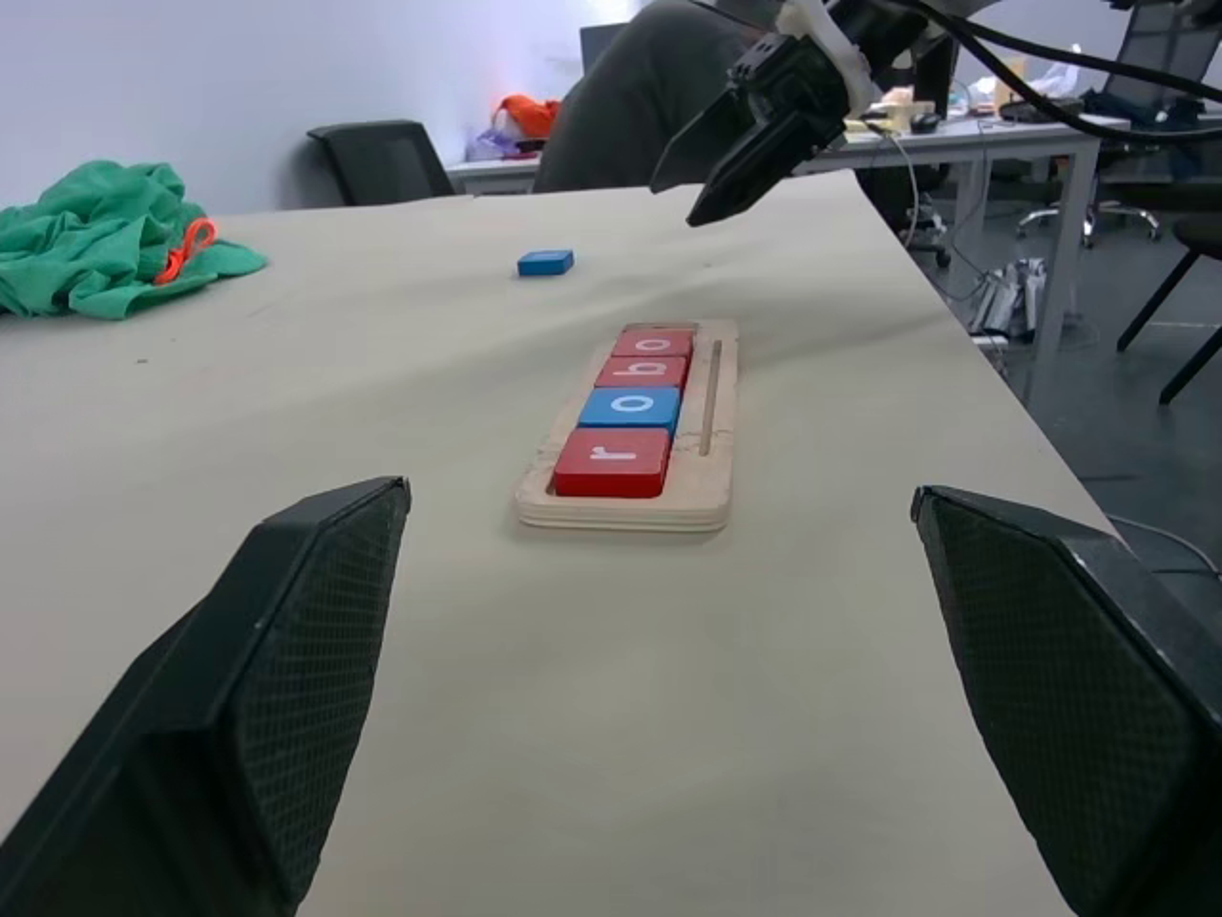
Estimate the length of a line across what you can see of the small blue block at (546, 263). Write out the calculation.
Real size ≈ 3.4 cm
Edges: (518, 263), (573, 263)
Apparent size = 573 − 518 = 55 px
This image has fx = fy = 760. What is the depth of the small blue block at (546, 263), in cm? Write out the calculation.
Distance = focal length × real size ÷ apparent size = 760 × 3.4 ÷ 55 = 47.0 cm
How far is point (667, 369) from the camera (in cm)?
27.6
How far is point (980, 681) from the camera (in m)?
0.087
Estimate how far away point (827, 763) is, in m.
0.128
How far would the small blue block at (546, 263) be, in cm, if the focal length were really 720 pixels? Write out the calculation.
Distance = focal length × real size ÷ apparent size = 720 × 3.4 ÷ 55 = 44.5 cm
